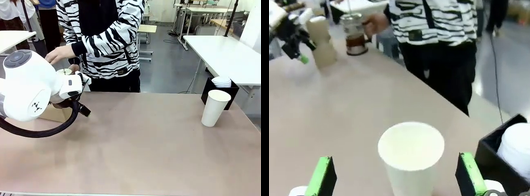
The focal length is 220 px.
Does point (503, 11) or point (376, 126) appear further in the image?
point (503, 11)

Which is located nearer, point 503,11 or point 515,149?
point 515,149

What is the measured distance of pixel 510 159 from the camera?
298mm

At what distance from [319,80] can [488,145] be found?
64.6cm

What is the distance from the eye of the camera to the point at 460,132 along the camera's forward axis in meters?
0.526

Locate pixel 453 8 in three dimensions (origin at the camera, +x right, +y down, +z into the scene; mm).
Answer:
(174, -284, 653)

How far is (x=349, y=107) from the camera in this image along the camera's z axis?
640mm

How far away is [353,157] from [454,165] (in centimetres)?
22.5

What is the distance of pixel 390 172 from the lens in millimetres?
286

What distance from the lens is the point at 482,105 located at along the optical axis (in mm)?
1994

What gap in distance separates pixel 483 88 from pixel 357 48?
66.24 inches

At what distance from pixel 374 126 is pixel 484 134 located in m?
0.278

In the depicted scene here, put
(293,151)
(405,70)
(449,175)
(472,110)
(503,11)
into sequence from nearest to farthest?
(449,175) → (293,151) → (405,70) → (472,110) → (503,11)

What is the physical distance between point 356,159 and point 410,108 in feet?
0.704

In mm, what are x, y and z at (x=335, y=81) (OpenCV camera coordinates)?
(-229, -62, 770)

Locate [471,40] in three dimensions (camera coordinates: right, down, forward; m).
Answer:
(0.247, -0.196, 0.719)

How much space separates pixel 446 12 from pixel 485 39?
2.987 metres

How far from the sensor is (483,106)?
1.981 m

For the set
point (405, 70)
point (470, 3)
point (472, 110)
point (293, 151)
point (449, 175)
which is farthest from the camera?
point (472, 110)

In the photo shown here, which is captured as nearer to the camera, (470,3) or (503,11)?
(470,3)

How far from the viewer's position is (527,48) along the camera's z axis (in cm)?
303.0

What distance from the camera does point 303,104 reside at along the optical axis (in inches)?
26.47

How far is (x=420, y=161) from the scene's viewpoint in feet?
0.914
